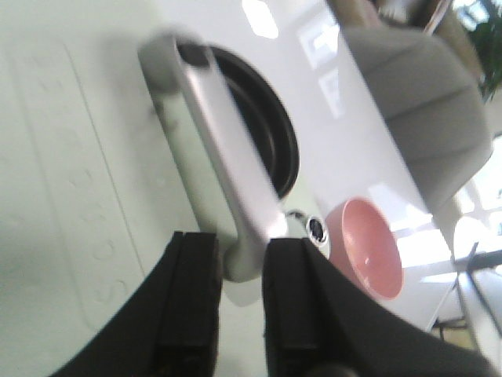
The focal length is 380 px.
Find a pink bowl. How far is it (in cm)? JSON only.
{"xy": [365, 253], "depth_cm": 53.0}
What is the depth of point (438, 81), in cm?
90.5
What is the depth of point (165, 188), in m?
0.197
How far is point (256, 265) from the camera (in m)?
0.184
